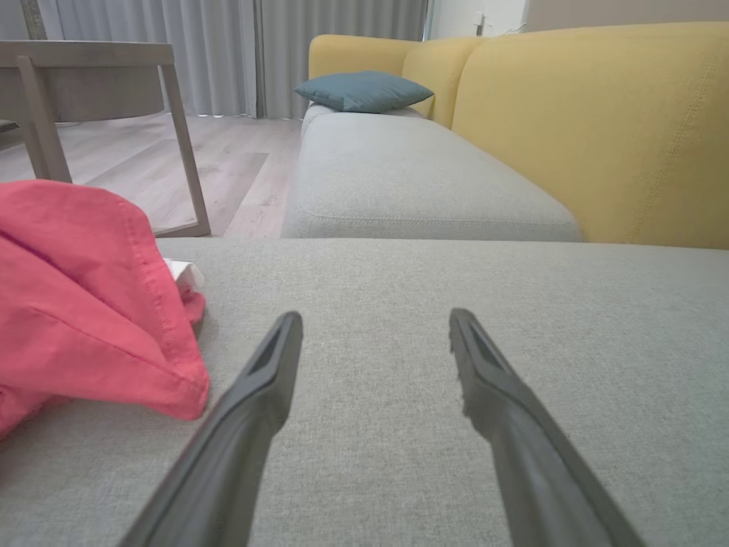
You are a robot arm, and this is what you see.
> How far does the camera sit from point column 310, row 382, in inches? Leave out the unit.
9.7
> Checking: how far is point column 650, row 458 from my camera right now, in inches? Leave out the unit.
8.1
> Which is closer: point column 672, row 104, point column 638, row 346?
point column 638, row 346
